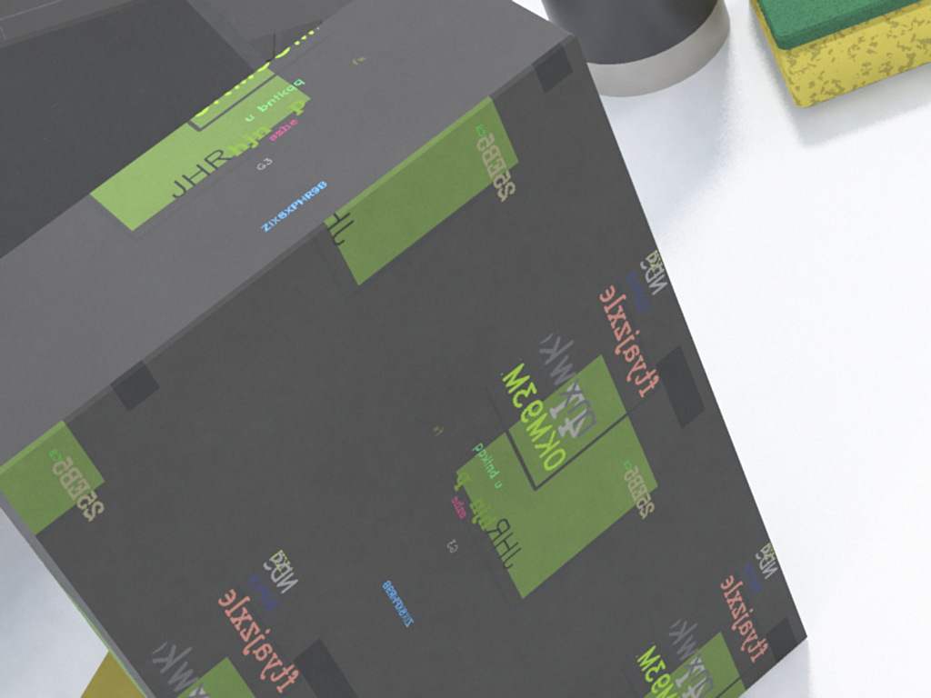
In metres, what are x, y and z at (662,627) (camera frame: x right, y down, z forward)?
(0.049, 0.069, 0.544)

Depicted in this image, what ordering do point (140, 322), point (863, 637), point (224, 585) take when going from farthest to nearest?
1. point (863, 637)
2. point (224, 585)
3. point (140, 322)

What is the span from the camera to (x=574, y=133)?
1.488 feet

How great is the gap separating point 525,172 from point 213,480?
8.9 cm

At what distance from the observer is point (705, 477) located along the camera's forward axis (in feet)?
1.730

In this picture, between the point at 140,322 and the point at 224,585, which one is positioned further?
the point at 224,585

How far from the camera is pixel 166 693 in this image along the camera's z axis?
1.503 feet

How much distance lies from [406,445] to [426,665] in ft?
0.203

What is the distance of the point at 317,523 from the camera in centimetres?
46.1

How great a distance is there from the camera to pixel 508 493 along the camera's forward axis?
0.491m

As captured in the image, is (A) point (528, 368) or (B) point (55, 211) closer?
(A) point (528, 368)

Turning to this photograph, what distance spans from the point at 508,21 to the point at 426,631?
139 mm

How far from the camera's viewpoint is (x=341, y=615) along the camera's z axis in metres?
0.477

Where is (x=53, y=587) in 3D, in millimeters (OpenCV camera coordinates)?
(-129, 75, 691)

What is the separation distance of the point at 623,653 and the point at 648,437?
0.203ft

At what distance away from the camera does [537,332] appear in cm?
47.3

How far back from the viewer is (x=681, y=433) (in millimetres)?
515

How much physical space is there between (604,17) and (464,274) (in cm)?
30.3

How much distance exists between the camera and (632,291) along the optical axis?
48.4 centimetres

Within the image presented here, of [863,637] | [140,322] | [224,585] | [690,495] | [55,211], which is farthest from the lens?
[55,211]

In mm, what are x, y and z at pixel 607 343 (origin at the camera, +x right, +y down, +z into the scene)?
(31, -1, 487)

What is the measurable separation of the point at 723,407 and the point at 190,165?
240mm
